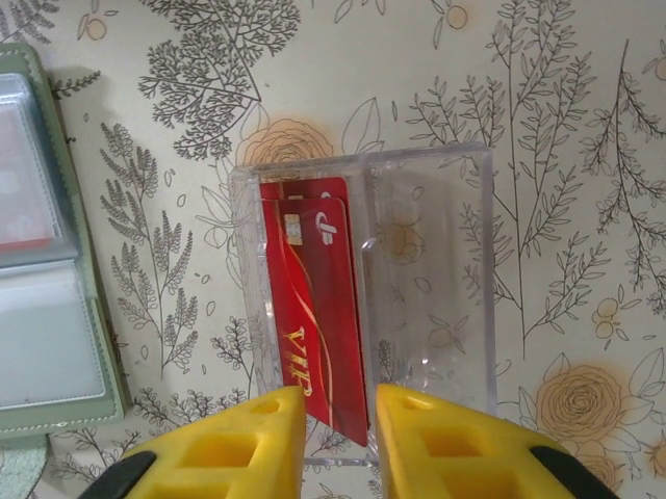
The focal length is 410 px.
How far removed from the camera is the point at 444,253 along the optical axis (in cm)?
17.5

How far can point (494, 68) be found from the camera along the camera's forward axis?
0.529 ft

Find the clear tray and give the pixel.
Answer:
(437, 301)

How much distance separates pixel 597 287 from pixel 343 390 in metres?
0.125

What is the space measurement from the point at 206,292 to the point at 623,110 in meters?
0.191

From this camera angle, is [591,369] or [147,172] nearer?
[147,172]

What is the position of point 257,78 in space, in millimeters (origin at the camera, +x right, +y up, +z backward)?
(-31, 68, -160)

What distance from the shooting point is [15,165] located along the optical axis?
0.495 ft

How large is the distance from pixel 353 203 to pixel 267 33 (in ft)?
0.281

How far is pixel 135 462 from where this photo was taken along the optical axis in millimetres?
60

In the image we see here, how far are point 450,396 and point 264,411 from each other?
134 mm

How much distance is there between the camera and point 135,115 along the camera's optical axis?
0.162m

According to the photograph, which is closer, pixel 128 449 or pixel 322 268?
pixel 322 268

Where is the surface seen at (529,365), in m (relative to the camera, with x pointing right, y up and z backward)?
(0.089, -0.054, -0.186)

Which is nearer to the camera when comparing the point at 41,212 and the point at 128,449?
the point at 41,212

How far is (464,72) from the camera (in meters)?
0.161

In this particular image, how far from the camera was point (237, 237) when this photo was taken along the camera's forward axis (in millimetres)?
172

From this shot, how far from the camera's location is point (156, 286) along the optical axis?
0.575ft
